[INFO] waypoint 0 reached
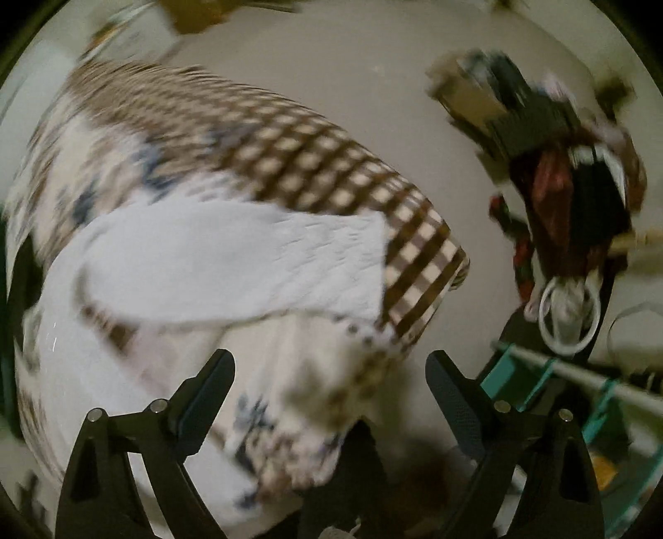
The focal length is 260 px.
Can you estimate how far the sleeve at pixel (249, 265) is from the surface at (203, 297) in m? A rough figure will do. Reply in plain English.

A string stretched from the surface at (203, 297) to the sleeve at pixel (249, 265) would measure 0.06 meters.

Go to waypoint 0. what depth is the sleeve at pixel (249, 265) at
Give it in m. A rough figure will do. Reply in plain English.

The sleeve at pixel (249, 265) lies at roughly 0.25 meters from the camera.

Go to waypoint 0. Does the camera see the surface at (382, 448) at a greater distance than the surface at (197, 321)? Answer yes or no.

yes

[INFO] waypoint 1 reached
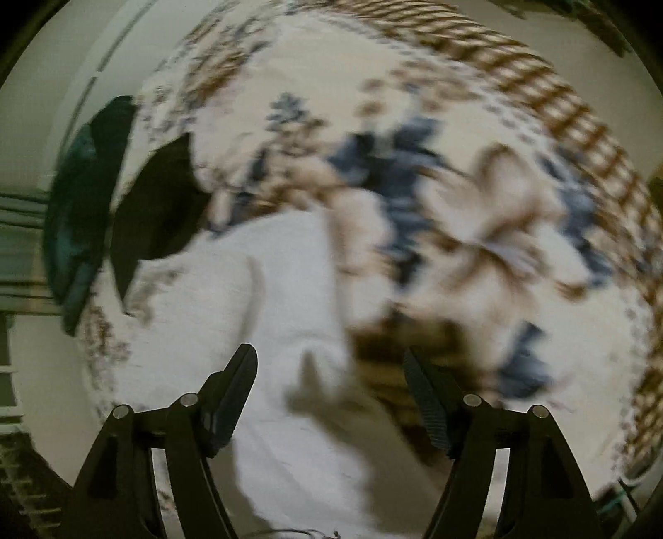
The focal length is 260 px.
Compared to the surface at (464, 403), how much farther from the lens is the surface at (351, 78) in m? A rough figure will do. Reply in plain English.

The depth of the surface at (351, 78) minus the depth of the surface at (464, 403) comes out to 0.17 meters.

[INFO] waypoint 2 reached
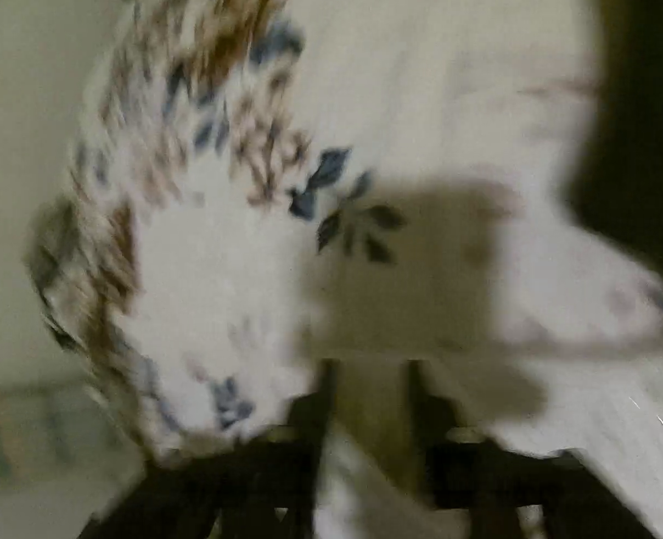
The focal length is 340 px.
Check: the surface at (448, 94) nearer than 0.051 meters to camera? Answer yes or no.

no

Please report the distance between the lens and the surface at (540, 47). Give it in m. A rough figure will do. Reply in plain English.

Measured from the camera, the surface at (540, 47) is 0.09 meters away.

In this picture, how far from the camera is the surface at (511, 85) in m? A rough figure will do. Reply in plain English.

From the lens, the surface at (511, 85) is about 0.09 meters away.

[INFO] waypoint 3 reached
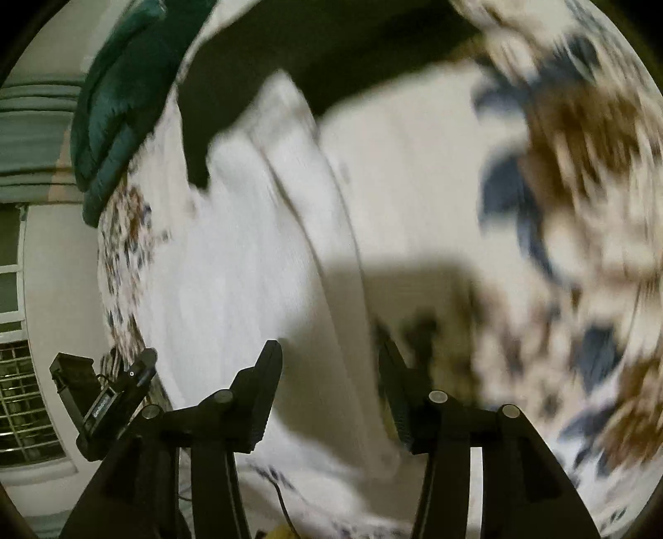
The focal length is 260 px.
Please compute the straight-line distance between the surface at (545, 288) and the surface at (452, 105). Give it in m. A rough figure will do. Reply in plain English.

Between the surface at (545, 288) and the surface at (452, 105), the distance is 0.07 meters.

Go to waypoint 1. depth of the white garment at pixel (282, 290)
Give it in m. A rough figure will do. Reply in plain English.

The distance between the lens and the white garment at pixel (282, 290) is 0.25 meters.

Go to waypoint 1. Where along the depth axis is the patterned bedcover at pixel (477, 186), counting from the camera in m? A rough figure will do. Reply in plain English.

The range from the camera to the patterned bedcover at pixel (477, 186) is 0.18 meters.

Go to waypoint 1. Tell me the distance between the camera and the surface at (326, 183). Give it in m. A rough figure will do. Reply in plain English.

The surface at (326, 183) appears at a camera distance of 0.24 meters.

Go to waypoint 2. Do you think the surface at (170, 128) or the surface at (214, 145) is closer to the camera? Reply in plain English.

Of the surface at (170, 128) and the surface at (214, 145), the lower depth value goes to the surface at (214, 145).

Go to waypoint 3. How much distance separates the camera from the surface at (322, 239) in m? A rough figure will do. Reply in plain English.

Relative to the camera, the surface at (322, 239) sits at a depth of 0.11 meters.

